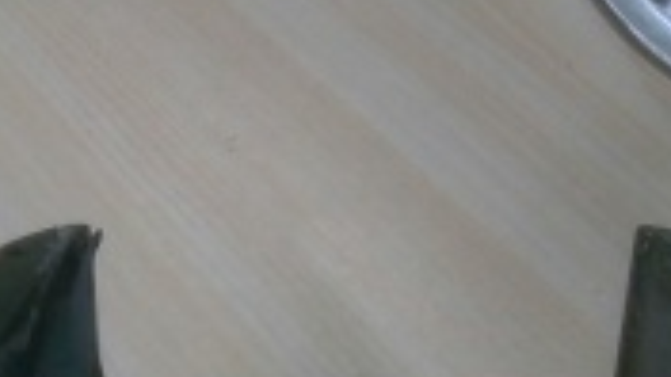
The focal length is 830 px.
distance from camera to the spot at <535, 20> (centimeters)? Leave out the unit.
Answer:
20.5
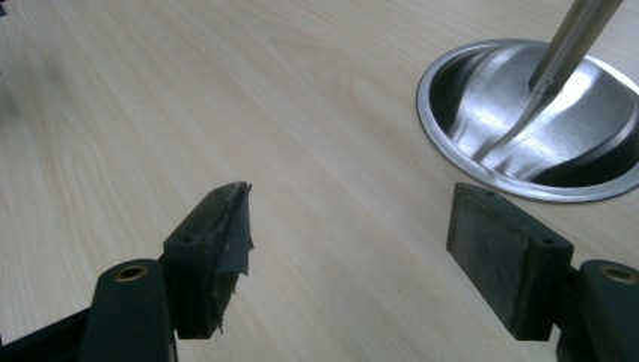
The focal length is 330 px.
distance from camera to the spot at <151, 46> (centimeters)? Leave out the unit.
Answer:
29.4
